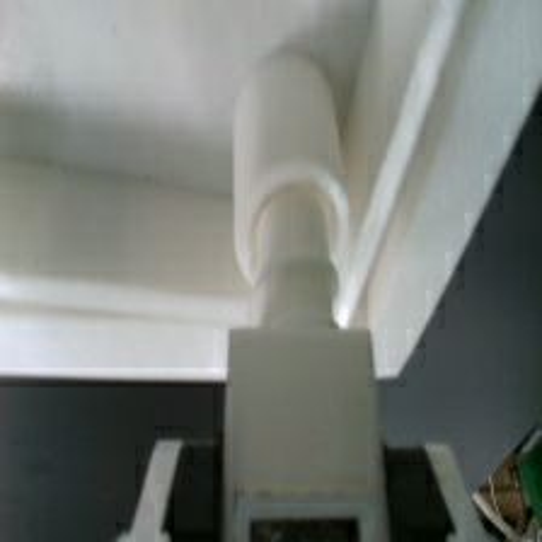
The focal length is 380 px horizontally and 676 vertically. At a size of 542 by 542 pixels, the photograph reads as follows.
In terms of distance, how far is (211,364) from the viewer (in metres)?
0.137

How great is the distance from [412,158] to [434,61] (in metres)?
0.016

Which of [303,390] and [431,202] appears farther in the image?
[431,202]

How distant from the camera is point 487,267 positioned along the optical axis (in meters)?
0.168

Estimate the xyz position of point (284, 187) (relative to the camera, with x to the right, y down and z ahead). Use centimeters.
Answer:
(0.2, -1.0, 8.6)

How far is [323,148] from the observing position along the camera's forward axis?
3.42 inches

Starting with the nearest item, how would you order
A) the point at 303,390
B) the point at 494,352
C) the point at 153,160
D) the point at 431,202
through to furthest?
the point at 303,390 → the point at 431,202 → the point at 153,160 → the point at 494,352

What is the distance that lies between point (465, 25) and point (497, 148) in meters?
0.025

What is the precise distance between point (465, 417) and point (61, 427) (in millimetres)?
234

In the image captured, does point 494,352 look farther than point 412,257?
Yes

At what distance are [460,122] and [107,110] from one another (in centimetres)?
9.7

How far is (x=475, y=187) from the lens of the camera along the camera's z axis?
0.331 feet

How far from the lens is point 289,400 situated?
7.1 cm

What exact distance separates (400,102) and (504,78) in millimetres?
22

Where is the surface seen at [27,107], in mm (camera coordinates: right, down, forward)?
(-72, -26, 112)

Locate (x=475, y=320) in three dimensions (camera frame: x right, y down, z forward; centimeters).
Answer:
(9.7, 1.5, 18.6)

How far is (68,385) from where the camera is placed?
7.40 inches

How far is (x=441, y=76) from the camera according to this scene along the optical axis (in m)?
0.085

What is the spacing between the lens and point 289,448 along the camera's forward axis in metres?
0.068

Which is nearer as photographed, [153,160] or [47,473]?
[153,160]

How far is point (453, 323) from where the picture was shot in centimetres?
18.6

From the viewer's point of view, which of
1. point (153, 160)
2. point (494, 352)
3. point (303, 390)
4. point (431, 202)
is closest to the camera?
point (303, 390)

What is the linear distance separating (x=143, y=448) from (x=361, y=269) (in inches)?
6.40
